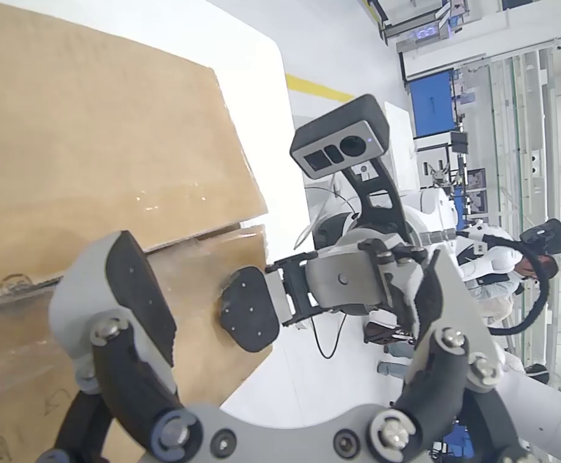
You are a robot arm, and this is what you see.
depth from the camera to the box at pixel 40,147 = 0.12 m
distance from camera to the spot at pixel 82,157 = 0.13 m
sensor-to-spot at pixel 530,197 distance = 5.24 m
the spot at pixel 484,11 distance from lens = 4.44 m
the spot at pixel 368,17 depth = 3.84 m
